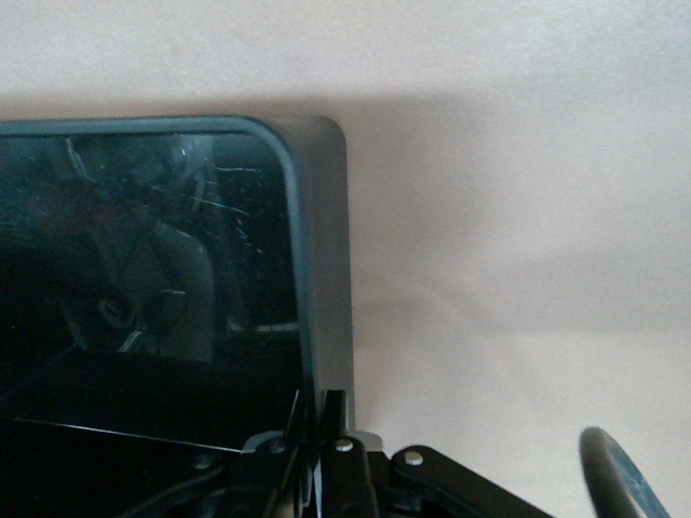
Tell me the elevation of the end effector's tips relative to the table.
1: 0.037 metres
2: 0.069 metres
2
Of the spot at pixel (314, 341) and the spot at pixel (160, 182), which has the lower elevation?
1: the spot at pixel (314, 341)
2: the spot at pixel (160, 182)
2
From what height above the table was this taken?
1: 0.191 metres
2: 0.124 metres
1
